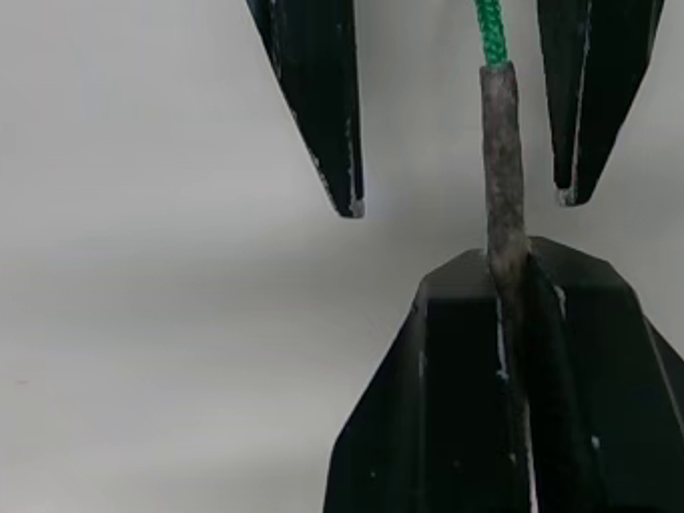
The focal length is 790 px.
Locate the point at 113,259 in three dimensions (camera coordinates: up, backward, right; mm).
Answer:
(0, -143, -40)

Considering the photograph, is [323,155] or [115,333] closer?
[323,155]

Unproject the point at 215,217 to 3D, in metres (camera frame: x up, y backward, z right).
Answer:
(0.007, -0.142, -0.022)

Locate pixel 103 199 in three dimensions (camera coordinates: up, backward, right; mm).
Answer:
(10, -144, -42)

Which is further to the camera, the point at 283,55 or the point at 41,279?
the point at 41,279

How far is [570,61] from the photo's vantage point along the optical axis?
0.091 metres

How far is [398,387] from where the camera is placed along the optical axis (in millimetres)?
74

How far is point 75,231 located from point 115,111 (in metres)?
0.023

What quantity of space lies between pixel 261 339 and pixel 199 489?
0.027 metres

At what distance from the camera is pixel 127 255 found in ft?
0.470

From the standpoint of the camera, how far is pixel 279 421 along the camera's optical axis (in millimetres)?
139

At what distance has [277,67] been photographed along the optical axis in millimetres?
86

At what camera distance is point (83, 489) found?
141mm

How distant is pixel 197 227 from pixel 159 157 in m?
0.015

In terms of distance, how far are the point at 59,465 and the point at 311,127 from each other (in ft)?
0.280

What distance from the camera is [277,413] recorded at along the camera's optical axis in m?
0.139

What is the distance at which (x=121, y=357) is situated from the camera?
14.2 cm

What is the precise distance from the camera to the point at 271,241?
14.1cm

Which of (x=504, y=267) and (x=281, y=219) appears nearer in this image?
(x=504, y=267)

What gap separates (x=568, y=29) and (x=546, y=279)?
1.25 inches
